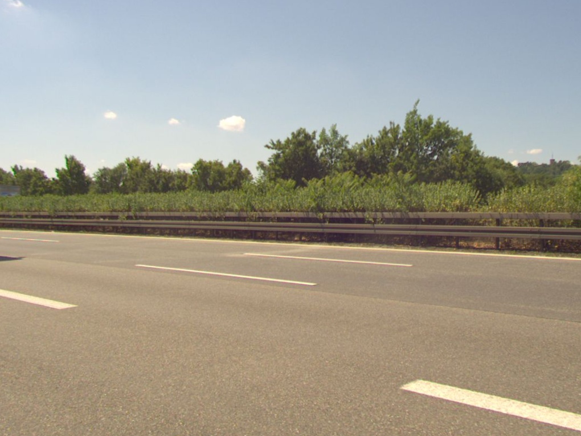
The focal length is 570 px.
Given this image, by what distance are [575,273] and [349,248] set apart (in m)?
8.94

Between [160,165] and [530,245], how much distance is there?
55.0m

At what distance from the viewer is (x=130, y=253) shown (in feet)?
61.8

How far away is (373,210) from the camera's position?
20.3 m

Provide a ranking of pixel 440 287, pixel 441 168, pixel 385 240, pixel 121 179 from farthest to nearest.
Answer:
pixel 121 179
pixel 441 168
pixel 385 240
pixel 440 287

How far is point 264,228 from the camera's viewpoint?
23127 mm

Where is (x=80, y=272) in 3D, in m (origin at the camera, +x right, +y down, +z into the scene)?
(-4.83, 1.22, 13.56)

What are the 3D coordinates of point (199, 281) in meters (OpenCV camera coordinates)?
(-1.79, 1.23, 11.48)

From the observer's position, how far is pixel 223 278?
38.8 ft

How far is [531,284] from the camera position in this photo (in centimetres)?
991

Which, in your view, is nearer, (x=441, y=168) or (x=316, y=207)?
(x=316, y=207)

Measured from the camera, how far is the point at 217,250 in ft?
63.5

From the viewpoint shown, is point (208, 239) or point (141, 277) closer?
point (141, 277)

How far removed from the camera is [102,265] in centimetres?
1508

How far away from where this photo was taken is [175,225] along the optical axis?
2696 centimetres

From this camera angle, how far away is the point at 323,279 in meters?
11.4

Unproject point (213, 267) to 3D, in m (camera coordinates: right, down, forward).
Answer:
(-1.86, 1.17, 14.11)

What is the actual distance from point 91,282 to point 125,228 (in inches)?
793

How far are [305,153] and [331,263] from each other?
36.3m

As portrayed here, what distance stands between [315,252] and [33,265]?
7.83m

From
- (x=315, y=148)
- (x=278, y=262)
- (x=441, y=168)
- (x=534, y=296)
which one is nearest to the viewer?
(x=534, y=296)

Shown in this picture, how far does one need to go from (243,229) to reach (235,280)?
12116 mm

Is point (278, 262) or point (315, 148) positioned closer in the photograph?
point (278, 262)
